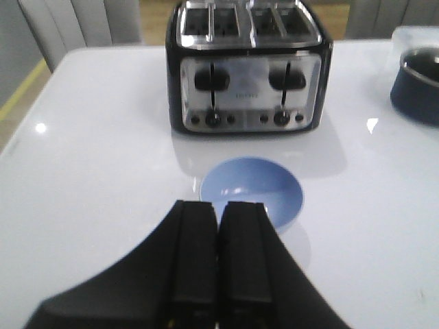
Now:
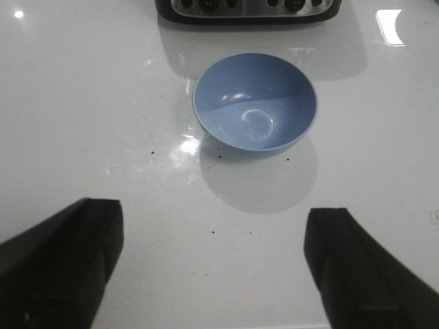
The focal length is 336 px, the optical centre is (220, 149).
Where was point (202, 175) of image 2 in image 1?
hidden
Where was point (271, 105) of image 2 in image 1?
[266, 199]
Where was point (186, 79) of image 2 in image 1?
[193, 178]
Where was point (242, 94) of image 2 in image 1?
[241, 190]
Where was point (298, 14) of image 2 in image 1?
[285, 128]
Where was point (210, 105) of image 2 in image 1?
[214, 199]
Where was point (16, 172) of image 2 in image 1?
[42, 259]
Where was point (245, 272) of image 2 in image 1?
out of view
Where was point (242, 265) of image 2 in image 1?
out of view
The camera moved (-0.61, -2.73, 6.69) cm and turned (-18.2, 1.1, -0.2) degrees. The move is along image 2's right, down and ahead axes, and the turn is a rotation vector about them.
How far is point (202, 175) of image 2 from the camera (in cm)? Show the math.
Match in image 1: hidden, so can't triangulate
Depth ≈ 37.5 cm
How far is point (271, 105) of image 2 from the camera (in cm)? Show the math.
Match in image 1: (266, 199)
Lens distortion: small
With the camera's turn undone = (266, 199) rotated by (18.2, -1.1, 0.2) degrees = (260, 92)
Shift in y = 92 - 105 = -13 px
Pixels from centre = 92 - 149 = -57 px
Depth = (focal length × move down - pixels from centre × move ahead) / shift = (336 × (-2.73) - (-57) × 6.69) / (-13) = (-917.28 - (-381.33)) / (-13) = -535.95 / (-13) = 41.2 cm
